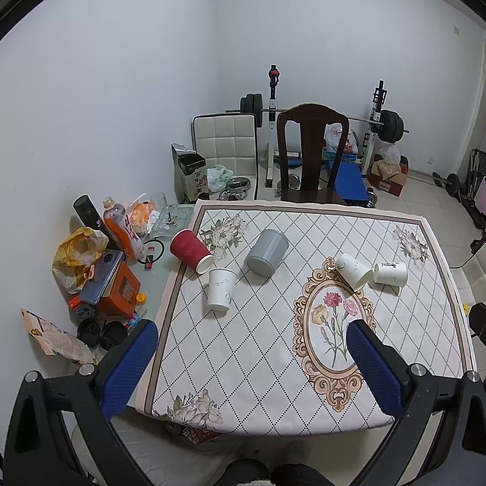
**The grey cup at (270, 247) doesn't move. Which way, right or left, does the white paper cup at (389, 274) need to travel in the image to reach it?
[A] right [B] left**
B

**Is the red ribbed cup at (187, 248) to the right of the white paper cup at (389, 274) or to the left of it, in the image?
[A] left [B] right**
A

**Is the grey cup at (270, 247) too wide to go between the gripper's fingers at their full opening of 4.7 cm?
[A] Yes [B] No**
A

